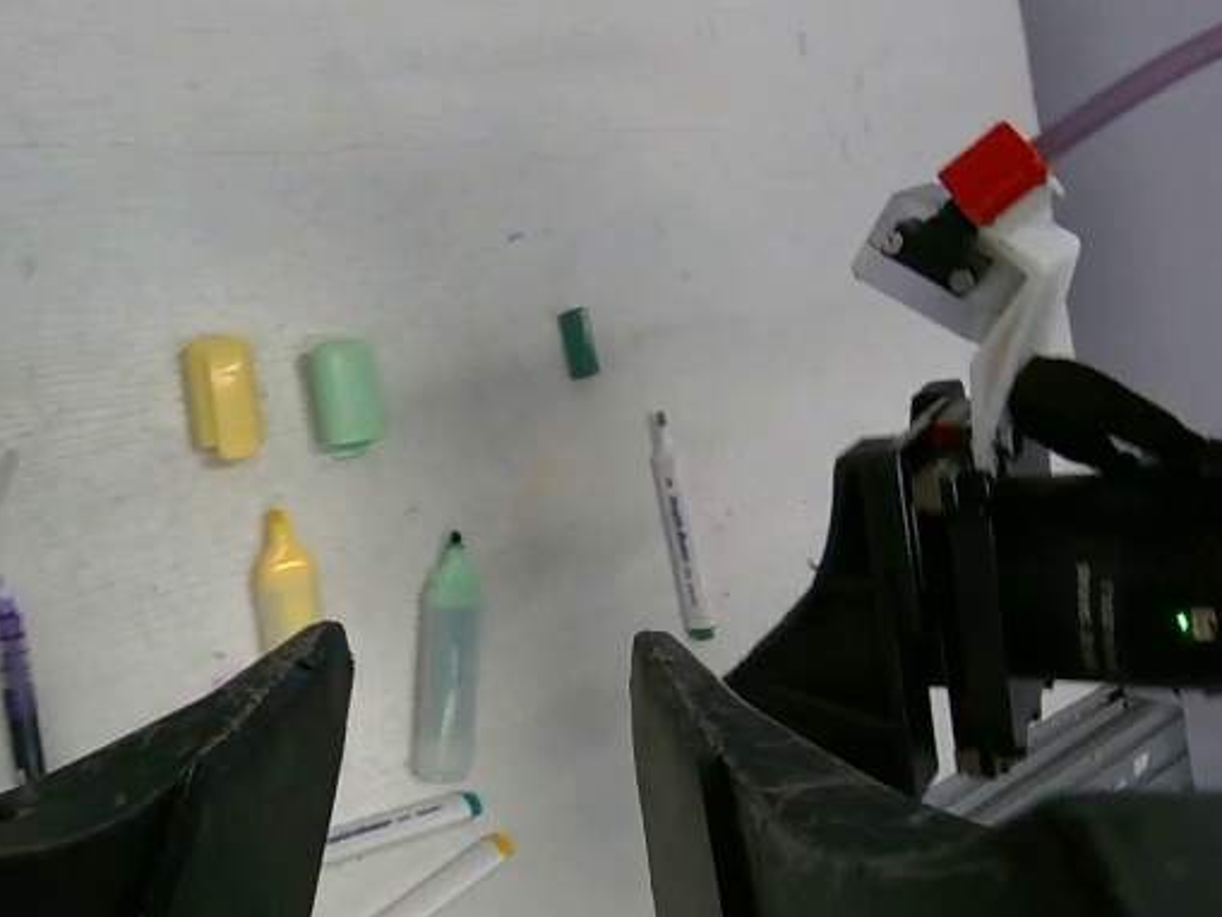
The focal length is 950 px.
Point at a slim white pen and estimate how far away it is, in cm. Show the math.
Position in the image: (663, 452)
Edge pixels: (655, 414), (703, 640)
Span in pixels = √((703 - 655)² + (640 - 414)²) = 231 px
Actual span ≈ 11.2 cm
Depth = focal length · actual span / span in pixels = 950 · 11.2 / 231 = 46.1 cm
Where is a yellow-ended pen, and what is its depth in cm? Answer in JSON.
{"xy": [438, 889], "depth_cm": 39.1}
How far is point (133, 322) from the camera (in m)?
0.34
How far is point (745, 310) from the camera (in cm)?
48.0
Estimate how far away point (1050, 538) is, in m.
0.23
